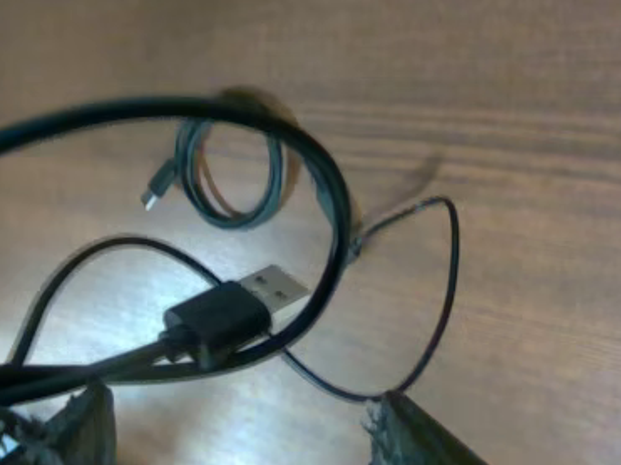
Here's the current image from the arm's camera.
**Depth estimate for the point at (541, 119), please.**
26 centimetres

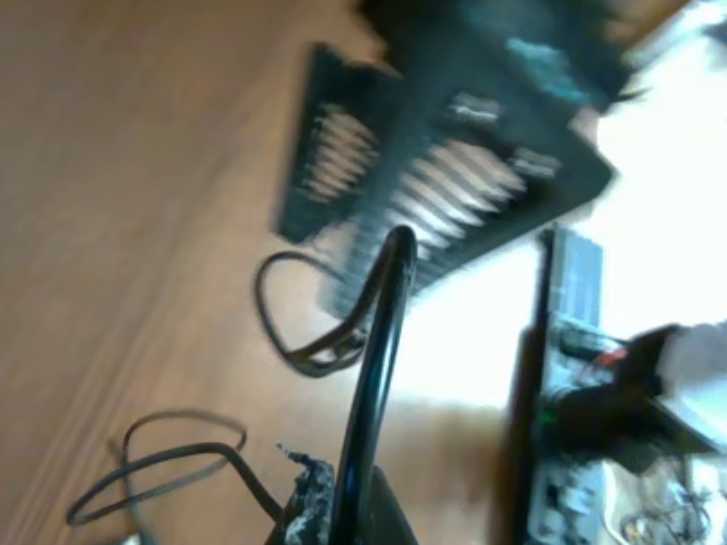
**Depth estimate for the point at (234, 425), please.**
42 centimetres

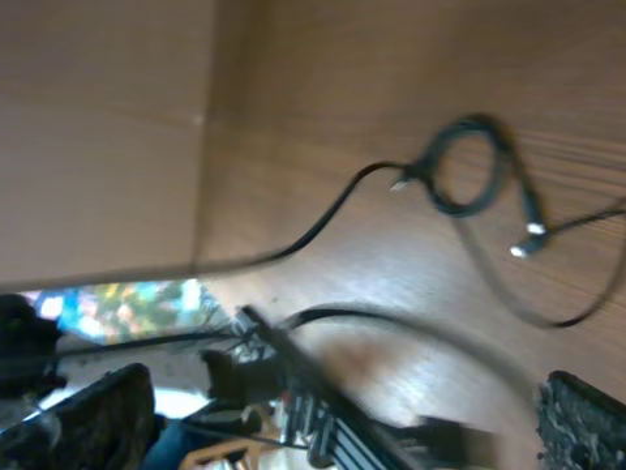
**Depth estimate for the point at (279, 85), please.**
70 centimetres

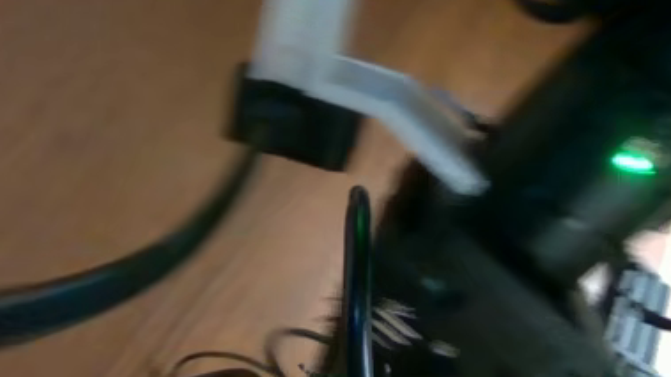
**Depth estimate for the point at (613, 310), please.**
54 centimetres

